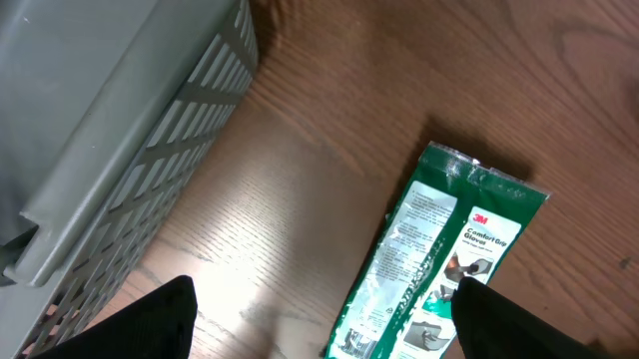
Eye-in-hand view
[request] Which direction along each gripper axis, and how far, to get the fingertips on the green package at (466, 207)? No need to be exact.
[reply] right 15 centimetres, down 10 centimetres, forward 22 centimetres
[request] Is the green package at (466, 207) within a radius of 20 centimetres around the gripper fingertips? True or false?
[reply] false
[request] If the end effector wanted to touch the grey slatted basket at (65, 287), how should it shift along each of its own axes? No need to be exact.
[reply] left 14 centimetres, down 6 centimetres, forward 6 centimetres
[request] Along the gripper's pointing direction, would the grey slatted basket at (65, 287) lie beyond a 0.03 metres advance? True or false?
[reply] true
